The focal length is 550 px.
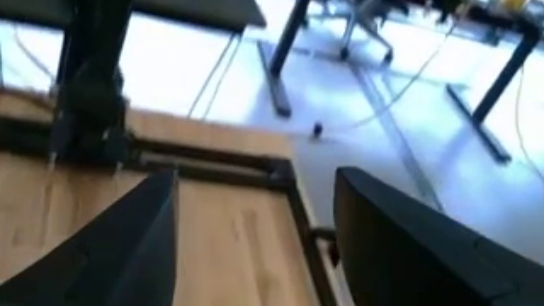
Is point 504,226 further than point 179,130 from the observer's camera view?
Yes

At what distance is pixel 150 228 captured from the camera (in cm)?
7.7

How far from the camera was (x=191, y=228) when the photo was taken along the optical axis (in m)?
0.883

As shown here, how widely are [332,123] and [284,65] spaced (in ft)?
1.898

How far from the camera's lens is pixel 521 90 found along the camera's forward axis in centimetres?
434.0

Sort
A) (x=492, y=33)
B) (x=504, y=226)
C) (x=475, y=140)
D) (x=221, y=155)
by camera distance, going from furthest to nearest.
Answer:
(x=492, y=33) → (x=475, y=140) → (x=504, y=226) → (x=221, y=155)

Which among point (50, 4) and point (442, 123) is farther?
point (442, 123)

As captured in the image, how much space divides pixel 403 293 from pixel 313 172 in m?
2.585

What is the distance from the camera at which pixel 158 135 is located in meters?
1.017

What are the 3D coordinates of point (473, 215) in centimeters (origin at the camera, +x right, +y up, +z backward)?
(96.1, -29.1, -283.8)

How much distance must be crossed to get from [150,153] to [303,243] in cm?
30.4

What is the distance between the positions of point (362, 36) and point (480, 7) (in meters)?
1.437

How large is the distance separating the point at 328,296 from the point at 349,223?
2.626ft

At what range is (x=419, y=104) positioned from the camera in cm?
361.3

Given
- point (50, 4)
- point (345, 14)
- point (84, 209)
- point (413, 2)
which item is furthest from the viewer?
point (345, 14)

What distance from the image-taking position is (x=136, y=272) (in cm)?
6.8

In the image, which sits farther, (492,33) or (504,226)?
(492,33)

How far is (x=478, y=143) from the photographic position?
3.458m

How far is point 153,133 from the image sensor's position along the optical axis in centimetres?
101.6

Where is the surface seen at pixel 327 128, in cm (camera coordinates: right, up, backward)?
(28.5, 13.8, -301.2)

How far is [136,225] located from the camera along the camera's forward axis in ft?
0.255

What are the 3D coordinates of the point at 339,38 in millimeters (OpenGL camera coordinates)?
(473, 832, -4005)

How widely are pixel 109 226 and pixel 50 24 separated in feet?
3.797
